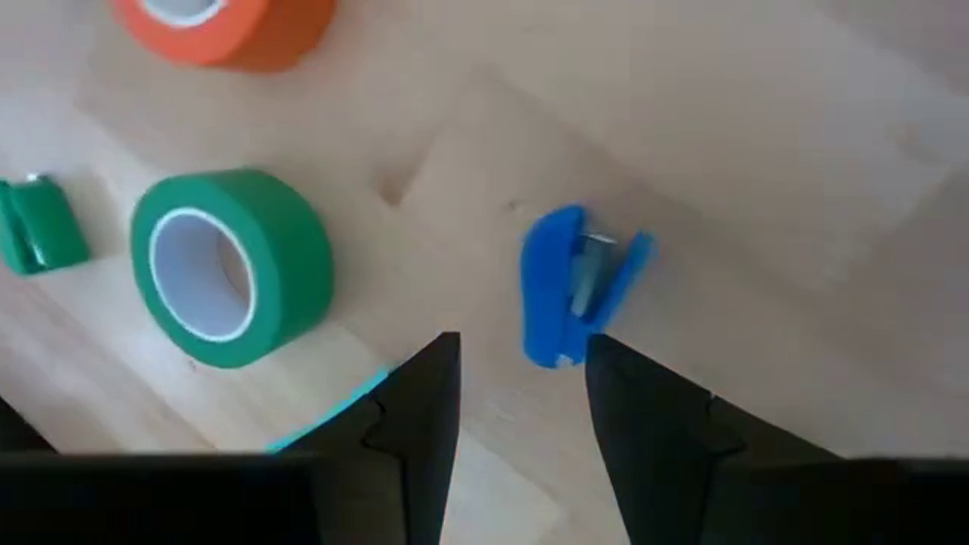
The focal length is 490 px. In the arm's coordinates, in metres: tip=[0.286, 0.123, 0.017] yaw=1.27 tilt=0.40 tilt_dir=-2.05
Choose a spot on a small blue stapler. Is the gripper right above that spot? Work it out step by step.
Small blue stapler: at (573, 285)
Spot straight below the gripper: (544, 332)
Error right in the image ≈ 0.006 m
Error up in the image ≈ 0.012 m
Image right, in the arm's axes = (cos(yaw), sin(yaw)) = (cos(1.27), sin(1.27)) = (0.296, 0.955)
Image up, in the arm's axes = (-sin(yaw), cos(yaw)) = (-0.955, 0.296)
Move = error right × image right + error up × image up = 0.006 × (0.296, 0.955) + 0.012 × (-0.955, 0.296) = (-0.010, 0.009) m
New position = tip + move = (0.286, 0.123) + (-0.010, 0.009) = (0.276, 0.132) m
Length of the move = √((-0.010)² + 0.009²) = 0.013 m
Lined up (within 0.02 m)? 0.013 < 0.02, so yes
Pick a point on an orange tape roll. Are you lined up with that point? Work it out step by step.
Orange tape roll: at (227, 28)
Spot straight below the gripper: (544, 332)
Error right in the image ≈ -0.081 m
Error up in the image ≈ 0.072 m
Image right, in the arm's axes = (cos(yaw), sin(yaw)) = (cos(1.27), sin(1.27)) = (0.296, 0.955)
Image up, in the arm's axes = (-sin(yaw), cos(yaw)) = (-0.955, 0.296)
Move = error right × image right + error up × image up = -0.081 × (0.296, 0.955) + 0.072 × (-0.955, 0.296) = (-0.093, -0.056) m
New position = tip + move = (0.286, 0.123) + (-0.093, -0.056) = (0.193, 0.067) m
Length of the move = √((-0.093)² + (-0.056)²) = 0.109 m
Lined up (within 0.02 m)? 0.109 ≥ 0.02, so no
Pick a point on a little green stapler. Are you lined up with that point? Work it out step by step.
Little green stapler: at (40, 224)
Spot straight below the gripper: (544, 332)
Error right in the image ≈ -0.203 m
Error up in the image ≈ 0.011 m
Image right, in the arm's axes = (cos(yaw), sin(yaw)) = (cos(1.27), sin(1.27)) = (0.296, 0.955)
Image up, in the arm's axes = (-sin(yaw), cos(yaw)) = (-0.955, 0.296)
Move = error right × image right + error up × image up = -0.203 × (0.296, 0.955) + 0.011 × (-0.955, 0.296) = (-0.071, -0.191) m
New position = tip + move = (0.286, 0.123) + (-0.071, -0.191) = (0.215, -0.068) m
Length of the move = √((-0.071)² + (-0.191)²) = 0.204 m
Lined up (within 0.02 m)? 0.204 ≥ 0.02, so no
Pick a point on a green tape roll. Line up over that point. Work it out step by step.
Green tape roll: at (229, 265)
Spot straight below the gripper: (544, 332)
Error right in the image ≈ -0.113 m
Error up in the image ≈ 0.003 m
Image right, in the arm's axes = (cos(yaw), sin(yaw)) = (cos(1.27), sin(1.27)) = (0.296, 0.955)
Image up, in the arm's axes = (-sin(yaw), cos(yaw)) = (-0.955, 0.296)
Move = error right × image right + error up × image up = -0.113 × (0.296, 0.955) + 0.003 × (-0.955, 0.296) = (-0.036, -0.107) m
New position = tip + move = (0.286, 0.123) + (-0.036, -0.107) = (0.250, 0.016) m
Length of the move = √((-0.036)² + (-0.107)²) = 0.113 m
Lined up before the move (within 0.02 m)? 0.113 ≥ 0.02, so no
